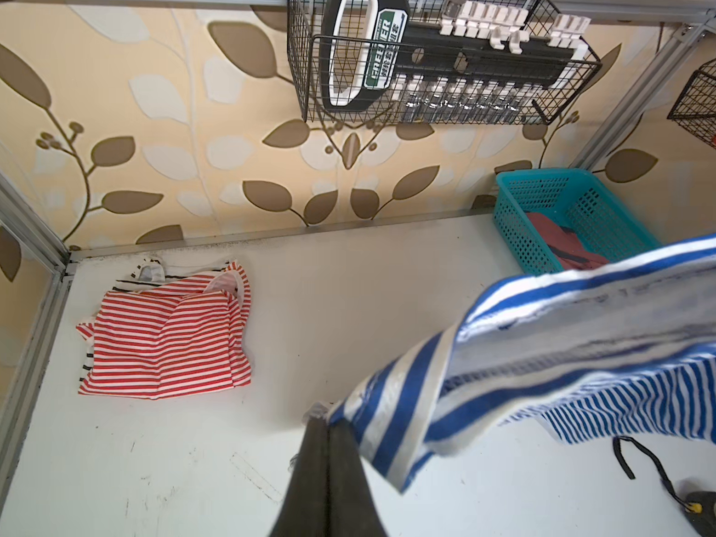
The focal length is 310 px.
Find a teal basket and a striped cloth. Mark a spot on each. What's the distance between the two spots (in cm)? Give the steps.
Teal basket: at (567, 195), depth ≈ 76.7 cm
Striped cloth: at (166, 333), depth ≈ 50.0 cm
Offset across the image ≈ 90.0 cm
Depth offset = 76.7 - 50.0 = 26.7 cm
Straight-line distance = sqrt(offset across the image^2 + depth offset^2) = sqrt(90.0^2 + 26.7^2) = 93.9 cm
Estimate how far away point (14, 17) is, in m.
0.363
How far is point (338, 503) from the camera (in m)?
0.062
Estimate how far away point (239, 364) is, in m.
0.483
